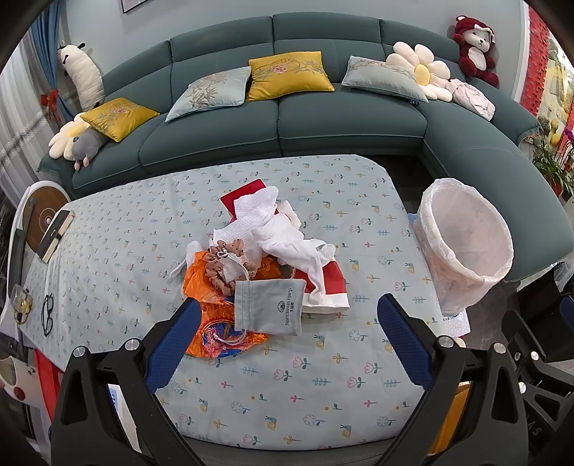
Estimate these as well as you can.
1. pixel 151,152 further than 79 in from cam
no
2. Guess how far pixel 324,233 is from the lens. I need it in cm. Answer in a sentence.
The distance from the camera to pixel 324,233 is 37.7 cm.
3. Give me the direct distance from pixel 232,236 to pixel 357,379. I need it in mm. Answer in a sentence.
In the real scene, pixel 232,236 and pixel 357,379 are separated by 266 mm, point to point.
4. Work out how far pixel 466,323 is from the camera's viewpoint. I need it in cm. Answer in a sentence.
The camera sees pixel 466,323 at a depth of 42.6 cm.
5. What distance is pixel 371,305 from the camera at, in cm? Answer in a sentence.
From the lens, pixel 371,305 is about 29.2 cm away.
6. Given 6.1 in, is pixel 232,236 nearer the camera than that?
no
